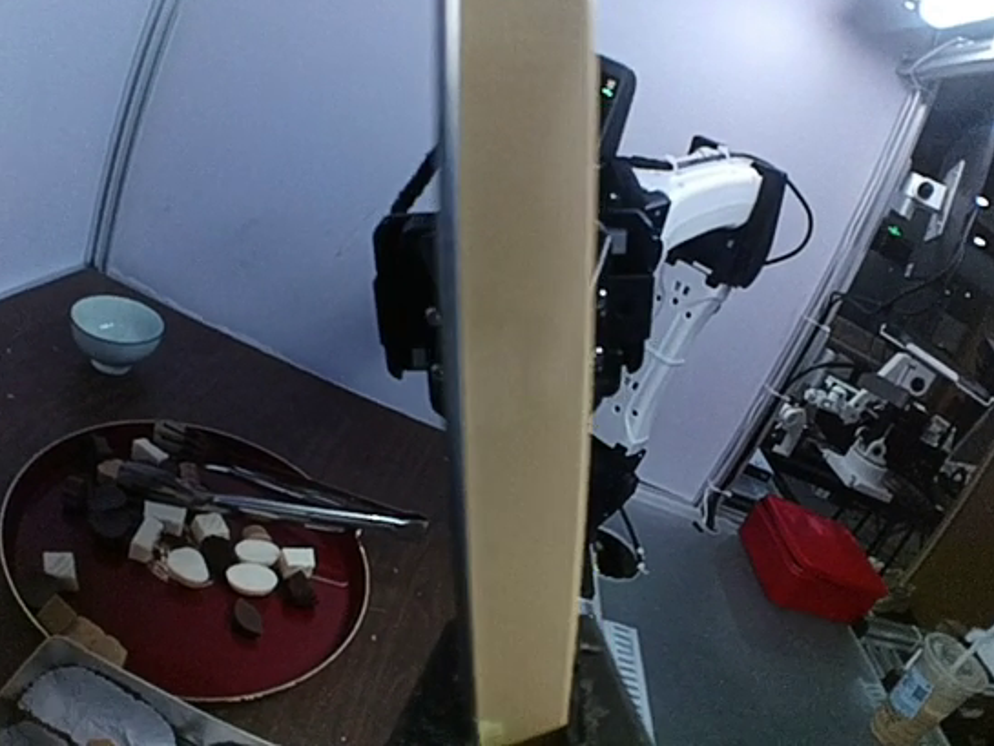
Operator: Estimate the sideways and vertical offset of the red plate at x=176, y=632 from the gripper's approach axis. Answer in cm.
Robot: Move 23.7 cm left and 25.3 cm down.
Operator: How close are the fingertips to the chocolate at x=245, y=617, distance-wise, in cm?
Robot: Close to 38.2 cm.
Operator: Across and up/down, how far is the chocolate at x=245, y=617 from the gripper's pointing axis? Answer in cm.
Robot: Move the gripper 19.5 cm left and 26.2 cm down.
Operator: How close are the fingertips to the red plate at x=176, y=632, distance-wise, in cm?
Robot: Close to 38.5 cm.
